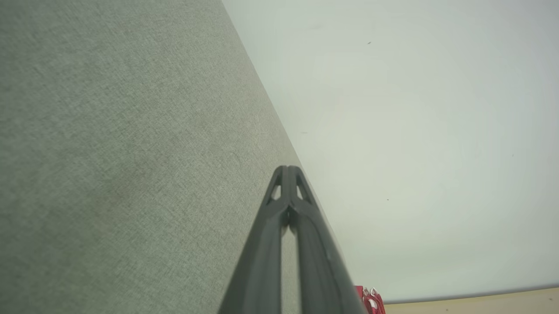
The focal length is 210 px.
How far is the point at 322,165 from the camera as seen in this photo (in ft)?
2.421

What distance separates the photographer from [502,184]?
65.7cm

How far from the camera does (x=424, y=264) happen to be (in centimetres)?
94.2

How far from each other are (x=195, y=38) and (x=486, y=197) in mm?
957

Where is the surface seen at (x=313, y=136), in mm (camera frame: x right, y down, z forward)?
(106, -92, 680)

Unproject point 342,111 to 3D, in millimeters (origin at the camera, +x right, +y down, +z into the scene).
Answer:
(184, -160, 626)

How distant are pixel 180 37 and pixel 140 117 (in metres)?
0.121

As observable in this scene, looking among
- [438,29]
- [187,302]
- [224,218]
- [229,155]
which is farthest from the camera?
[438,29]

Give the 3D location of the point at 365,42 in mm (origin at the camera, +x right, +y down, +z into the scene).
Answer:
(213, -307, 523)

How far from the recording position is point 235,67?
338 mm

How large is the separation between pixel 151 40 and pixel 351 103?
0.539 meters

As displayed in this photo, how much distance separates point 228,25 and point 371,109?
0.442 m

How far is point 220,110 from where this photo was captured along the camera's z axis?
25.4cm

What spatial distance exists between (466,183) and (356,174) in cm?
38.5

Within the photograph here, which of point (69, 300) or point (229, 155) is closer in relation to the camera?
point (69, 300)

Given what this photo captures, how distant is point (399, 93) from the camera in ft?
1.911

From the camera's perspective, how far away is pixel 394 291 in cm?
112.8

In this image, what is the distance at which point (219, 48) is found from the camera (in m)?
0.305

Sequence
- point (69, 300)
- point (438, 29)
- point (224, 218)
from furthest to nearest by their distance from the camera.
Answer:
point (438, 29)
point (224, 218)
point (69, 300)

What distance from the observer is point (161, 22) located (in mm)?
201

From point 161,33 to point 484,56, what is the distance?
71.9cm

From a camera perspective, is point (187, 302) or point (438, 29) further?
point (438, 29)

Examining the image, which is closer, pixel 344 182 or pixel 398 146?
pixel 398 146
